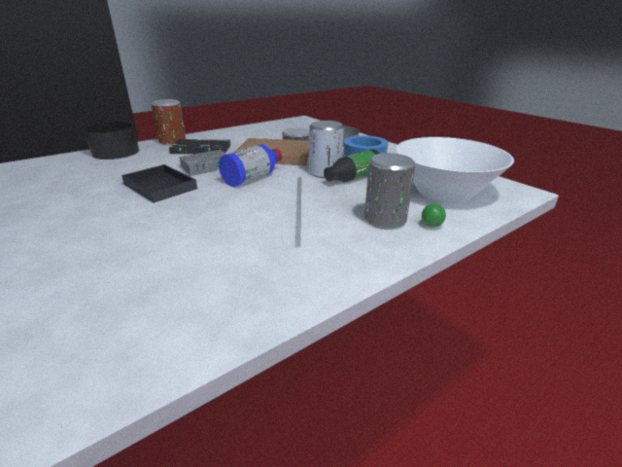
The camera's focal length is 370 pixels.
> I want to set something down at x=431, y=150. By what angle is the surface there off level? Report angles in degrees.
57 deg
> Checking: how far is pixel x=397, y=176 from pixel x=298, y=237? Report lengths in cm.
18.0 cm
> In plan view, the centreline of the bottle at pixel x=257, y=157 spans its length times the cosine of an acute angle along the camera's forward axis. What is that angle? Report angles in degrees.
40 deg
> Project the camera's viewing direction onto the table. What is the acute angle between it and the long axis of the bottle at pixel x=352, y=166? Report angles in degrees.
51 deg
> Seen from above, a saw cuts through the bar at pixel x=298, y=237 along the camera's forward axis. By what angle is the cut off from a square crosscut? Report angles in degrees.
89 deg
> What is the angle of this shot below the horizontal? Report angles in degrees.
30 deg
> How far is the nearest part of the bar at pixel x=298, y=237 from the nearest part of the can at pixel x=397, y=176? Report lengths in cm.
11.0 cm
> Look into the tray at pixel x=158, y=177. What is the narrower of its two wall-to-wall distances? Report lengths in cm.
8.8 cm
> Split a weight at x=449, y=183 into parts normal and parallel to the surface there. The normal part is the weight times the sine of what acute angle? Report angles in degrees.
33 deg
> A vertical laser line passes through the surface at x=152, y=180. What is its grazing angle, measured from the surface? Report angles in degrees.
88 deg
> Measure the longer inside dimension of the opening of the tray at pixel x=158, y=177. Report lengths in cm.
12.3 cm
